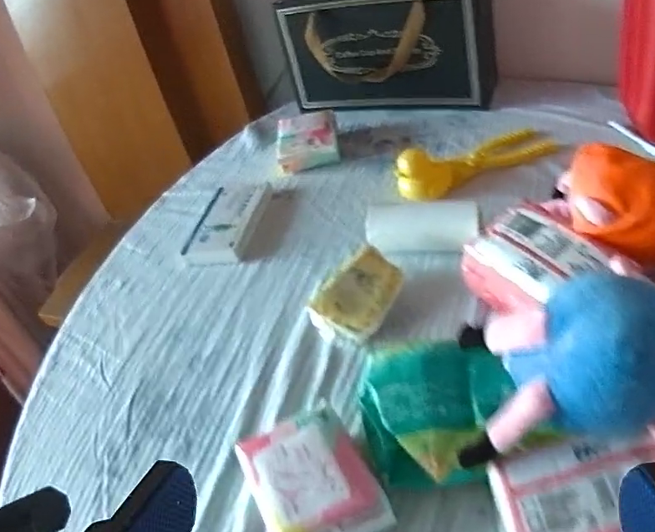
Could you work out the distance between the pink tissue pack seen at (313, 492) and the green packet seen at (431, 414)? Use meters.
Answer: 0.088
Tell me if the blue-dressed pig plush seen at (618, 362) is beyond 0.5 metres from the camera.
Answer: no
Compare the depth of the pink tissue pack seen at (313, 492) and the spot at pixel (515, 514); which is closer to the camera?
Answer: spot at pixel (515, 514)
